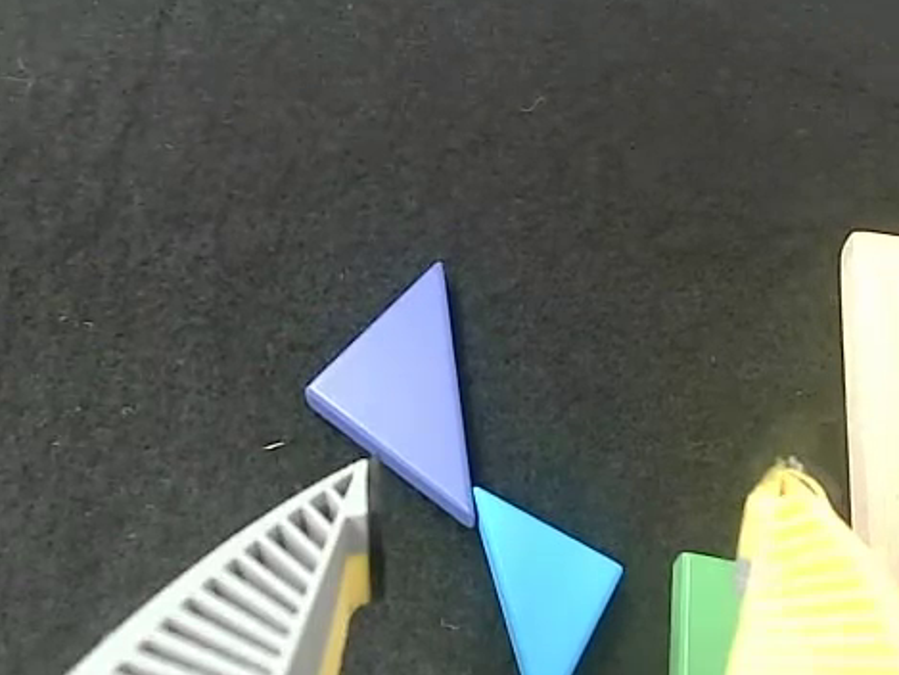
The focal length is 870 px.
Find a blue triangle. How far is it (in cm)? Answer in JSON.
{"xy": [545, 601], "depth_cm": 17.2}
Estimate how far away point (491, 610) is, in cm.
17.7
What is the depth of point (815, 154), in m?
0.235
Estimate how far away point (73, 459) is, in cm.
19.6
